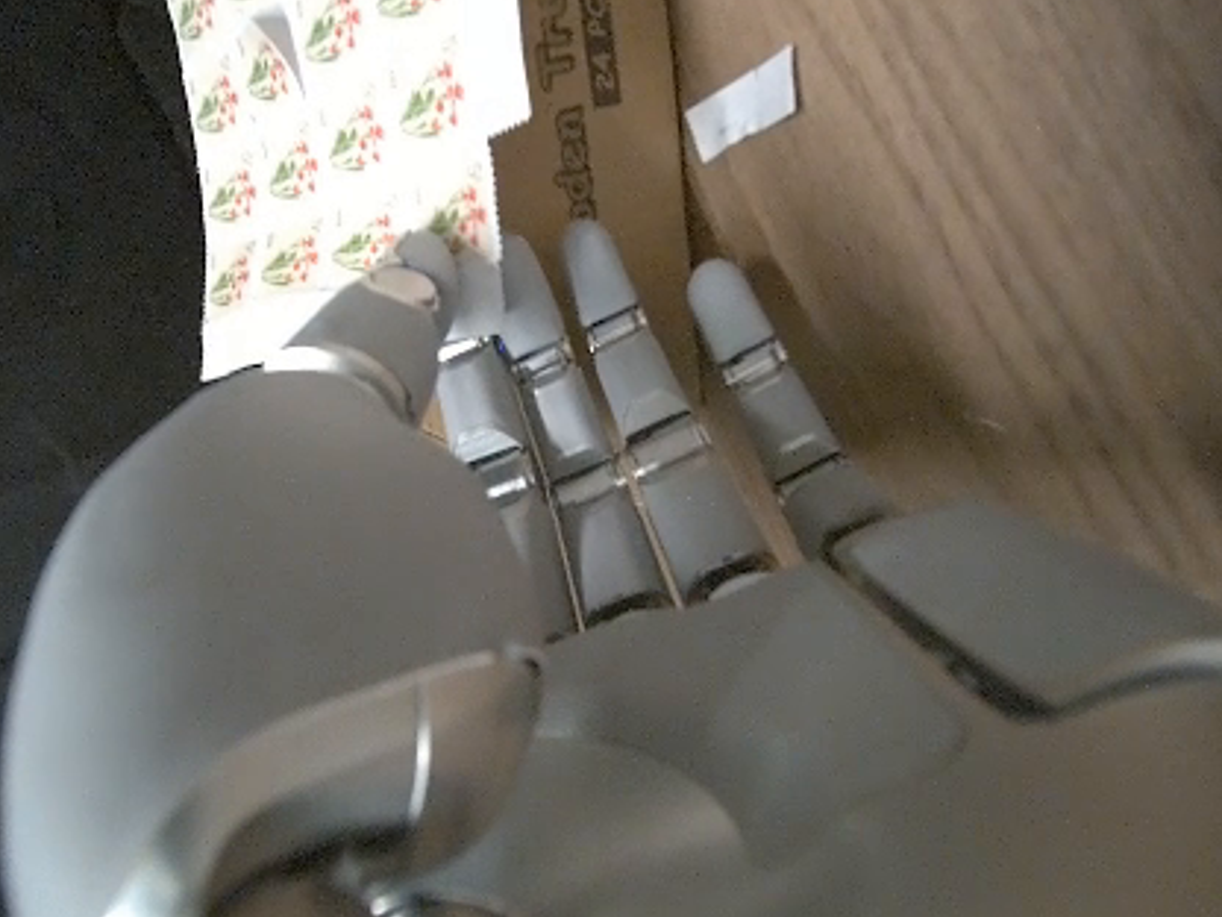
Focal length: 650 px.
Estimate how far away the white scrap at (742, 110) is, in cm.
16.0
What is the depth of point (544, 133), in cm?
16.4
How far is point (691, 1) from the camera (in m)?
0.164
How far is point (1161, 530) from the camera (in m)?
0.114
